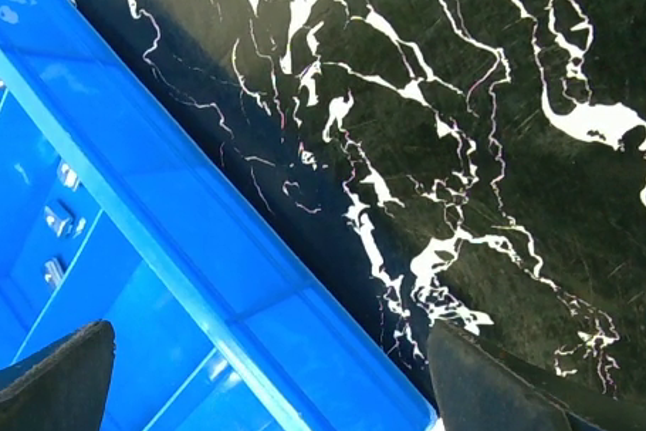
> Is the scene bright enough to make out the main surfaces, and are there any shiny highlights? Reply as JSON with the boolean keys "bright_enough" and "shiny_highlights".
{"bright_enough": true, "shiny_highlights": true}
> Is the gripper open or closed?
The gripper is open, with a wide gap between its two fingers.
> Is the robot's tool lined up with the tray at column 226, row 285, allowing 1.5 inches of error?
no
> Going 4 inches along the direction the fingers point: short of the tray at column 226, row 285 still?
no
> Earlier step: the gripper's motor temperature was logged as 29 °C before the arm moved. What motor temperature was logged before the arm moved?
The logged motor temperature was 29 °C.
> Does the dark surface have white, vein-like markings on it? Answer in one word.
Yes
